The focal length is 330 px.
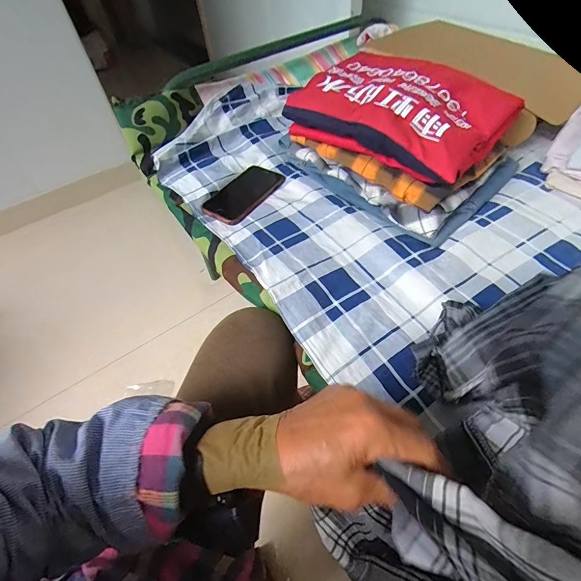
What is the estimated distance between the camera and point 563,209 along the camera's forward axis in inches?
21.37

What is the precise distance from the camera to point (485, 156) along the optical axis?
1.848 ft

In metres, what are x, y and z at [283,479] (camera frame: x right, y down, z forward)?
(-0.005, 0.130, 0.231)

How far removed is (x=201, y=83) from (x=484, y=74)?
0.651 m

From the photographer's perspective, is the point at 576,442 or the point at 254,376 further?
the point at 254,376

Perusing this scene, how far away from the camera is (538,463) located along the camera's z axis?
0.189m

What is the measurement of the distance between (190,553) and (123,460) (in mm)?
181

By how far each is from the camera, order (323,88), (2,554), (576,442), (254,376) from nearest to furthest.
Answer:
(576,442) < (2,554) < (254,376) < (323,88)

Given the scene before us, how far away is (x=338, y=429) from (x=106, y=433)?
19.0 centimetres

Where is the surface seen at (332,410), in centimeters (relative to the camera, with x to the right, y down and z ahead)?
(3.0, 8.7, 24.4)

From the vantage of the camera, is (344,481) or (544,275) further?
(544,275)

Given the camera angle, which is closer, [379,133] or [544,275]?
[544,275]

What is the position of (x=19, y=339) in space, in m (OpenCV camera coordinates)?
(-1.006, 0.181, 1.239)

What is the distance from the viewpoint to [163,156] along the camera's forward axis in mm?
670

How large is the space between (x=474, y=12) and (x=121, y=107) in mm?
1071

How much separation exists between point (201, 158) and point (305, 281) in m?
0.422

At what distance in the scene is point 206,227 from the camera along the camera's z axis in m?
0.590

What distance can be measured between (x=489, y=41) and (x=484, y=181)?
40.1 cm

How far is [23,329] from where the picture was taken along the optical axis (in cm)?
124.6

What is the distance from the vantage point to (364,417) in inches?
8.98

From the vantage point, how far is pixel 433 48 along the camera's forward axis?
80.7cm

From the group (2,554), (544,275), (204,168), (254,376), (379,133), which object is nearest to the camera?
(2,554)

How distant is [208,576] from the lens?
0.351 meters
